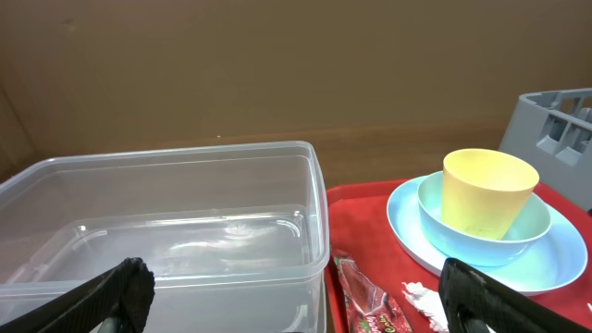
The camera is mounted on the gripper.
Prompt: How far above or below the gripper's pointing line is the red snack wrapper at pixel <375, 314> in the wrist camera image?
Response: 15.7 centimetres down

Prompt: Would the hand remain short of the yellow cup at pixel <475, 207> following a 20 centimetres forward move along its axis? Write 1 for yes and 0 for no.
Response: 0

Prompt: For alignment with the red snack wrapper at pixel <375, 314>, is a rightward move of the end effector required? Write 1 for yes and 0 for no.
Response: 1

Prompt: Where is the yellow cup at pixel <475, 207> left-right relative to the gripper fingers, and how far?
Response: 16.2 centimetres right

Prompt: How far should I advance the hand so its fingertips are level with the red snack wrapper at pixel <375, 314>?
Response: 10.7 centimetres

